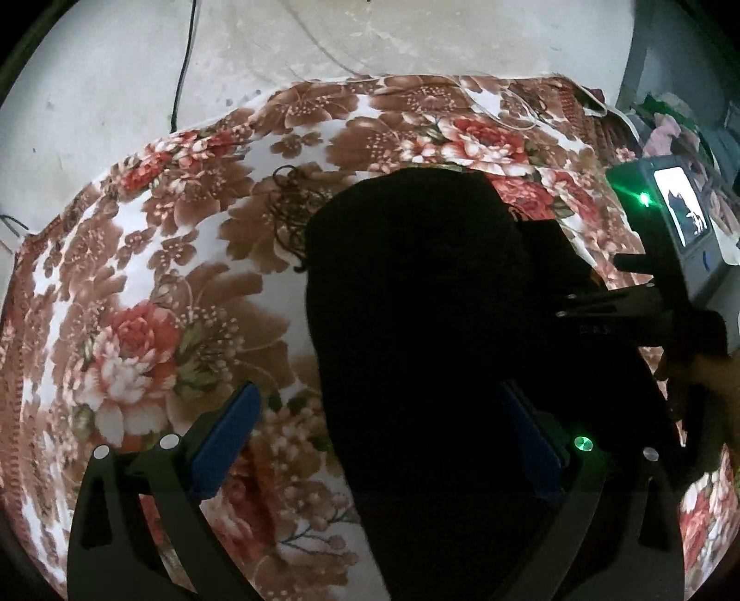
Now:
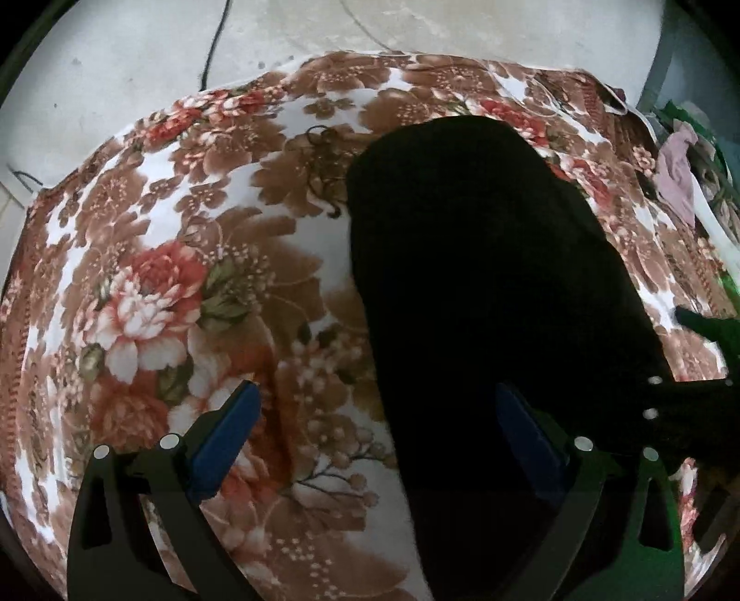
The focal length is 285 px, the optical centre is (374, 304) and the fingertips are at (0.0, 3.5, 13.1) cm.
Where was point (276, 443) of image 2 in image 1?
[257, 508]
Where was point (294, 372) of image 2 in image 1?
[268, 440]
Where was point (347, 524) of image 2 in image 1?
[330, 579]
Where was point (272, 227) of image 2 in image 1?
[239, 285]
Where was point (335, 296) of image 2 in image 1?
[302, 360]
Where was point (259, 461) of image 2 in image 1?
[243, 523]
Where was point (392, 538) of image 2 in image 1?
[374, 590]
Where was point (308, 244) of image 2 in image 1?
[275, 303]
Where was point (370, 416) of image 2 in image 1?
[344, 481]
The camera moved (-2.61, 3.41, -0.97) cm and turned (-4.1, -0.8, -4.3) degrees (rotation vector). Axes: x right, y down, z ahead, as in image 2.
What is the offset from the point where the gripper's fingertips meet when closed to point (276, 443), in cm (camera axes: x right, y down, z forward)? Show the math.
Same point in image 1: (257, 508)
Lens distortion: too large to triangulate
Depth by eye ≈ 18.7 cm
Right of the camera ≈ -7.3 cm
Down from the camera ≈ 10.4 cm
Offset = (right, down, depth) − fingertips = (-7.3, 10.4, 18.7) − (0.0, 3.5, 13.1) = (-7.3, 6.9, 5.6) cm
Would the fingertips close on that exact spot? no
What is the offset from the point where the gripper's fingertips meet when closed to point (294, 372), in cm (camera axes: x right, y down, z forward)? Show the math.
Same point in image 1: (268, 440)
Lens distortion: too large to triangulate
Depth by eye ≈ 21.6 cm
Right of the camera ≈ -6.3 cm
Down from the camera ≈ 5.4 cm
Offset = (right, down, depth) − fingertips = (-6.3, 5.4, 21.6) − (0.0, 3.5, 13.1) = (-6.3, 1.9, 8.5) cm
Would the fingertips close on that exact spot? no
